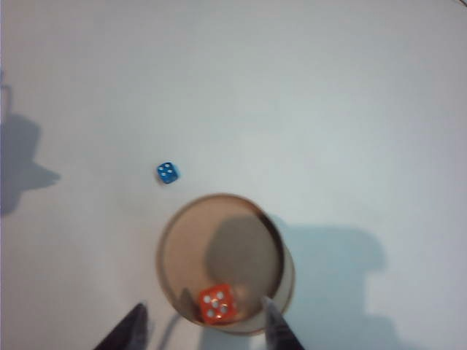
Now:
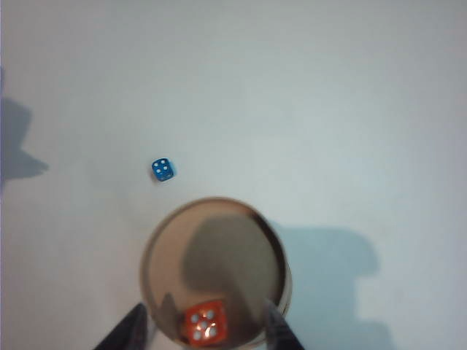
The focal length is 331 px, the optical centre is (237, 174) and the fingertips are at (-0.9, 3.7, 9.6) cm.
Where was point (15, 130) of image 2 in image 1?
[27, 144]
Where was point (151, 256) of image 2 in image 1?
[165, 249]
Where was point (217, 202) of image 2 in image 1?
[221, 198]
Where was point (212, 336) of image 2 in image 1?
[223, 314]
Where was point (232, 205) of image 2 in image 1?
[233, 200]
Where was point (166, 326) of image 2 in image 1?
[183, 309]
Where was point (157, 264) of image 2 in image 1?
[170, 254]
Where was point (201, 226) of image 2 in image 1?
[206, 219]
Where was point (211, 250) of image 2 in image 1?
[217, 240]
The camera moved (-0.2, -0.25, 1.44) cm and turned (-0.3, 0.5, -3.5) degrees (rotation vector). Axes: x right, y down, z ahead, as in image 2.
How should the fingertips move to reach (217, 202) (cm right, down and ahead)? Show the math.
Match in image 1: (221, 198)
Lens distortion: small
With the camera's turn undone = (221, 198) rotated by (0.3, -0.5, 3.5) degrees = (217, 195)
Disparity in y = 195 - 202 = -7 px, too small to triangulate
Estimated depth ~ 13.3 cm
Right of the camera = (x - centre x) * depth / focal length = (217 - 237) * 13.3 / 331 = -0.8 cm
Down from the camera = (y - centre y) * depth / focal length = (202 - 174) * 13.3 / 331 = 1.1 cm
From the fingertips = (right, down, depth) - fingertips = (-0.8, 1.1, 13.3) - (-0.9, 3.7, 9.6) = (0.1, -2.6, 3.7) cm
Between the fingers? no
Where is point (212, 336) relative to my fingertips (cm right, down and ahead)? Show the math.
Match in image 1: (223, 314)
Lens distortion: small
With the camera's turn undone = (223, 314) rotated by (0.3, -0.5, 3.5) degrees = (212, 311)
Disparity in y = 311 - 336 = -25 px
Pixels from centre = 311 - 174 = 137 px
Depth = (focal length * move down - pixels from centre * move ahead) / disparity = (331 * (-0.25) - 137 * 1.44) / (-25) = (-82.75 - 197.28) / (-25) = -280.03 / (-25) = 11.2 cm
Right of the camera = (x - centre x) * depth / focal length = (212 - 237) * 11.2 / 331 = -0.8 cm
Down from the camera = (y - centre y) * depth / focal length = (336 - 174) * 11.2 / 331 = 5.5 cm
From the fingertips = (right, down, depth) - fingertips = (-0.8, 5.5, 11.2) - (-0.9, 3.7, 9.6) = (0.1, 1.8, 1.6) cm
Between the fingers? no
